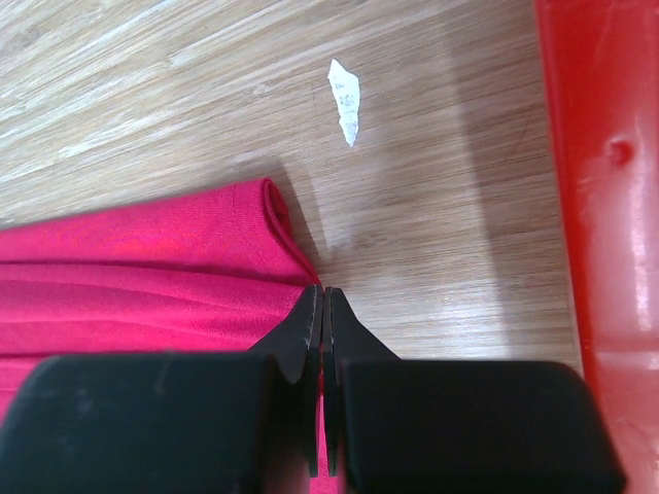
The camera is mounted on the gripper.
Question: Figure out whether the point at (115, 266) or the point at (231, 79) is nearer the camera.
Answer: The point at (231, 79)

Question: What's the distance between the point at (115, 266) and the point at (358, 235), in mm?
Answer: About 138 millimeters

Question: The point at (219, 168) or the point at (271, 31), farther from camera?
Answer: The point at (219, 168)

Question: What's the range from the camera to the point at (334, 177), in mm?
Answer: About 156 millimeters

